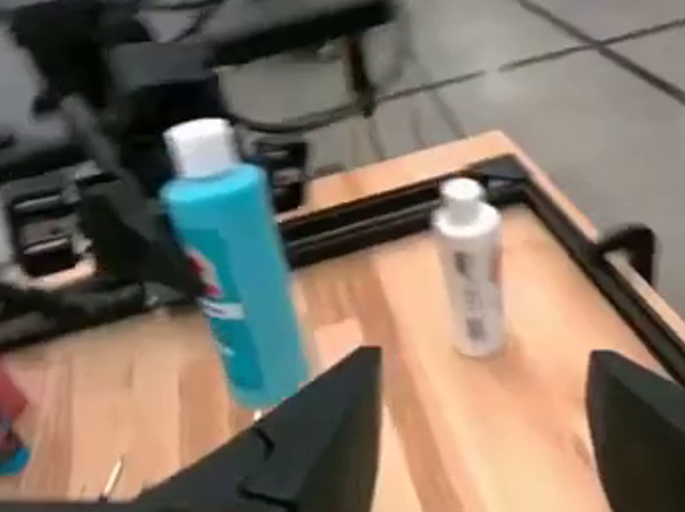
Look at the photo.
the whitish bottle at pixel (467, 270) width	0.044 m.
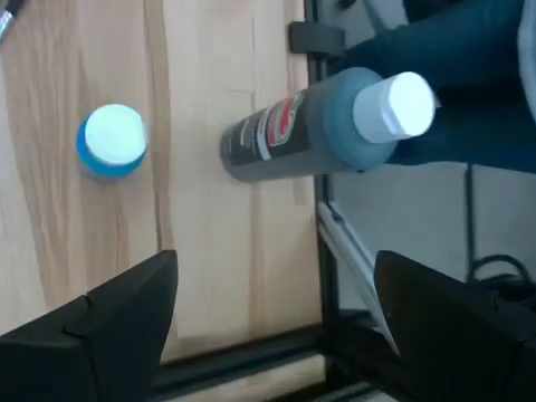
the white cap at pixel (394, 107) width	0.034 m.
